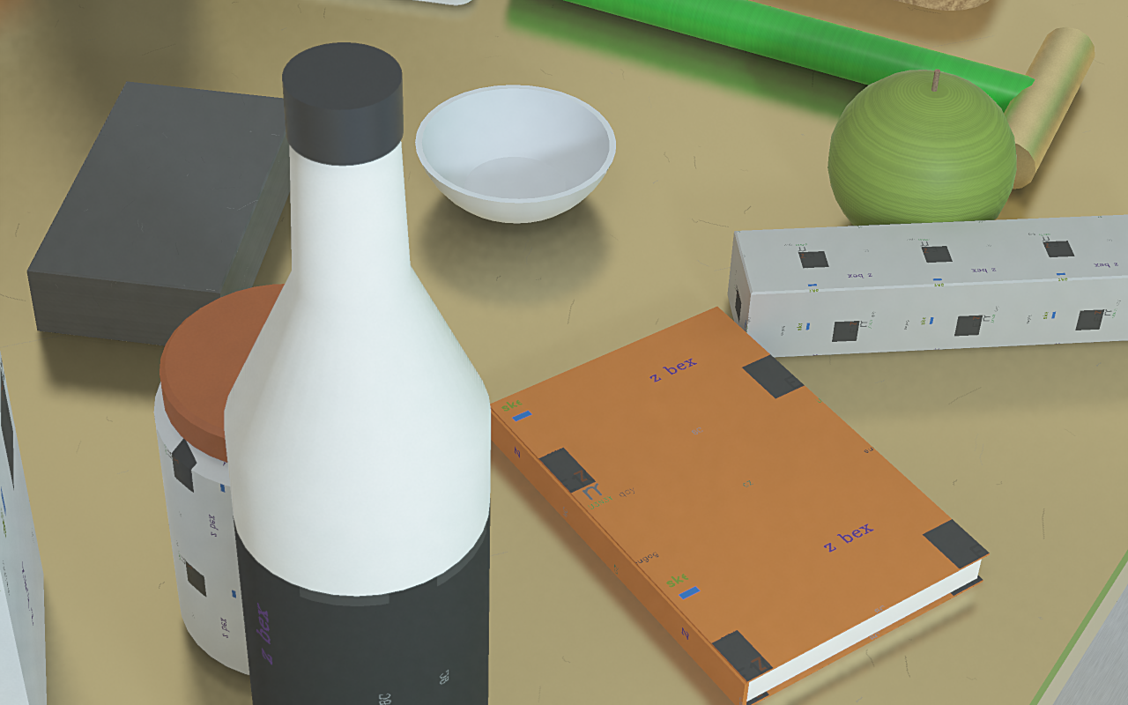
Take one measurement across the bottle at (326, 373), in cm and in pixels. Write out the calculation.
Actual size ~ 6.6 cm
Edges: (240, 373), (477, 373)
Size in pixels = 477 - 240 = 237 px
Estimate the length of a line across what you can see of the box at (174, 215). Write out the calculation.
Actual size ~ 9.4 cm
Edges: (63, 203), (274, 227)
Size in pixels = sqrt((274 - 63)**2 + (227 - 203)**2) = 212 px
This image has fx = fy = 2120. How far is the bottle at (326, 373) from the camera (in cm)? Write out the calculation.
Depth = focal length * actual size / size in pixels = 2120 * 6.6 / 237 = 59.0 cm
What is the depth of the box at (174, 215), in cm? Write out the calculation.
Depth = focal length * actual size / size in pixels = 2120 * 9.4 / 212 = 94.0 cm
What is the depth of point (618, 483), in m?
0.829
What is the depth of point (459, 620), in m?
0.630
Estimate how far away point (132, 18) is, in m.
1.095
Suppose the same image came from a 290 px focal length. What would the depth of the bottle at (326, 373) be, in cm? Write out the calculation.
Depth = focal length * actual size / size in pixels = 290 * 6.6 / 237 = 8.1 cm
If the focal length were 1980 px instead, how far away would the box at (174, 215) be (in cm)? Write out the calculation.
Depth = focal length * actual size / size in pixels = 1980 * 9.4 / 212 = 87.8 cm
